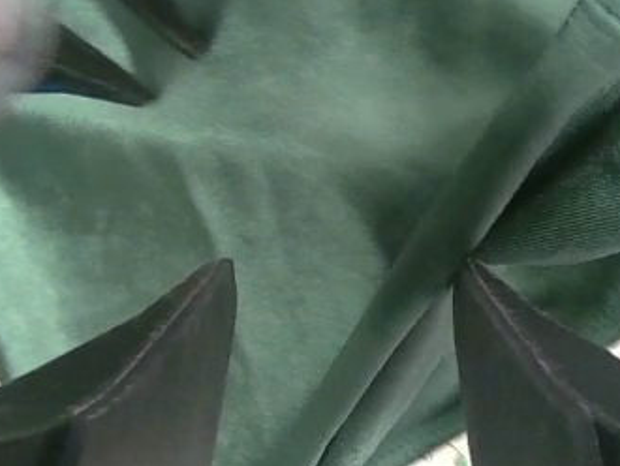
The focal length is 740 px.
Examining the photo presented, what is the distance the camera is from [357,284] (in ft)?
0.69

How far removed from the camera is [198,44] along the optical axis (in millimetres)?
217

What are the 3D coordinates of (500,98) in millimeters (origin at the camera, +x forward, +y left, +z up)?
(184, -49, 34)

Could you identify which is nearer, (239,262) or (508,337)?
(508,337)

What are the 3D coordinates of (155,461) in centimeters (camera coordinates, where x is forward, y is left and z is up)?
(9.7, 2.0, -2.9)

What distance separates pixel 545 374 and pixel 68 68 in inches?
5.46

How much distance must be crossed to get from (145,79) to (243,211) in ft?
0.17

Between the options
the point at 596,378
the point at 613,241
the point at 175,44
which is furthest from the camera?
the point at 175,44

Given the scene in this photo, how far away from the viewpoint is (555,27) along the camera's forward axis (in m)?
0.18

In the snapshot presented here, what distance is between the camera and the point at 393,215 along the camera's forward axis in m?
0.20

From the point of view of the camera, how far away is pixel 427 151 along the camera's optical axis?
195 millimetres

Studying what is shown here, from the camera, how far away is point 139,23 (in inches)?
9.02

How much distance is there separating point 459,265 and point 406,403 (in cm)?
6.3

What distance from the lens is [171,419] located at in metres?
0.10

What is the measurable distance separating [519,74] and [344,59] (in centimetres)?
4.8

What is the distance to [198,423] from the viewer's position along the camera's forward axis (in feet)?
0.40

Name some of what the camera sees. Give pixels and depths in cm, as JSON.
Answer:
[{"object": "napkin", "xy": [367, 6], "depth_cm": 19.8}]
